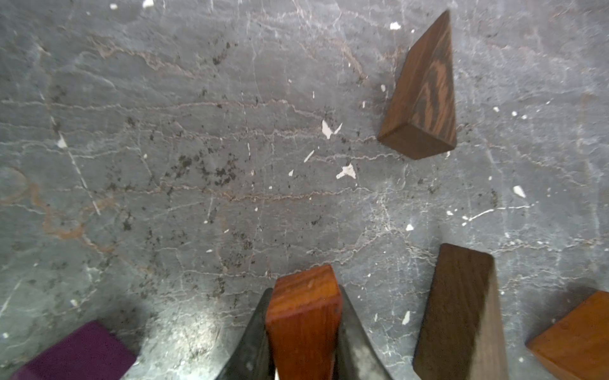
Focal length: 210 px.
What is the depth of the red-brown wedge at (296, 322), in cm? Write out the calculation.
Actual size ≈ 2.4 cm
Endpoints: (265, 322), (340, 322)
Size in pixels = 340 - 265 = 75 px
Depth = focal length × actual size / size in pixels = 210 × 2.4 / 75 = 6.7 cm
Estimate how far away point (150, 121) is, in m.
0.10
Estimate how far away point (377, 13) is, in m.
0.13
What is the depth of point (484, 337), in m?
0.09
